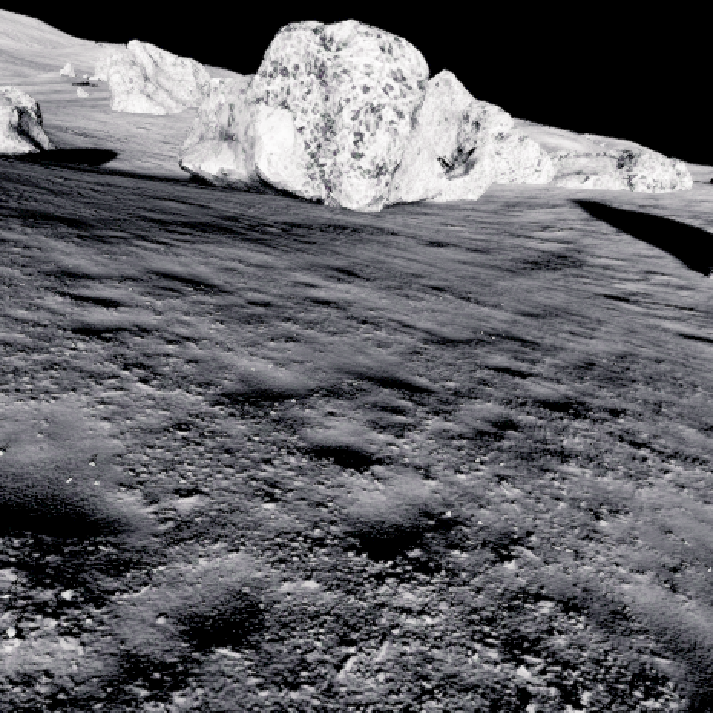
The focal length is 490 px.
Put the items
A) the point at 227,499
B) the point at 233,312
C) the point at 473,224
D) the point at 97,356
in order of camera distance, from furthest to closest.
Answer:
1. the point at 473,224
2. the point at 233,312
3. the point at 97,356
4. the point at 227,499

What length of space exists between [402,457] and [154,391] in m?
2.41

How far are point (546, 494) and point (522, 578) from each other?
1.31m

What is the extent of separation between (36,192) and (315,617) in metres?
14.1

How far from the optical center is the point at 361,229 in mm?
19057

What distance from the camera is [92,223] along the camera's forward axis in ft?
34.3

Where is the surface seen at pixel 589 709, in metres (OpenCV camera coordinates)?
(1.24, 1.89, 2.57)

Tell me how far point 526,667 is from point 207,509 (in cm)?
216

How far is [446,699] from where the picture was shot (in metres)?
2.38

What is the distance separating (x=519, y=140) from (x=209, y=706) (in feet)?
141

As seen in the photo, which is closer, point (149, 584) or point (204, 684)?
point (204, 684)

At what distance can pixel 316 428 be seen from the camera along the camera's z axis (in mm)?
4595

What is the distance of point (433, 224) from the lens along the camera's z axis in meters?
23.9

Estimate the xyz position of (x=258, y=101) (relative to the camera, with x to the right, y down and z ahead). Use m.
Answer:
(-4.71, -11.71, 23.92)

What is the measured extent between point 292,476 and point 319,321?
162 inches

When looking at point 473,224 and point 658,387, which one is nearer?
point 658,387

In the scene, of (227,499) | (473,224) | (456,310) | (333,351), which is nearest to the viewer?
(227,499)

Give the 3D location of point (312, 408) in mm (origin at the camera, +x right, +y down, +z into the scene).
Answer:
(-468, 547, 4940)

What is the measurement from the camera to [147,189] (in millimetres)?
18638

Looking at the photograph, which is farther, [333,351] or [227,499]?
[333,351]

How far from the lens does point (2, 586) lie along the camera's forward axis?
7.44ft

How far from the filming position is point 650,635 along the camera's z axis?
3210 millimetres

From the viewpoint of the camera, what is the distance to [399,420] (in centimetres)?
517
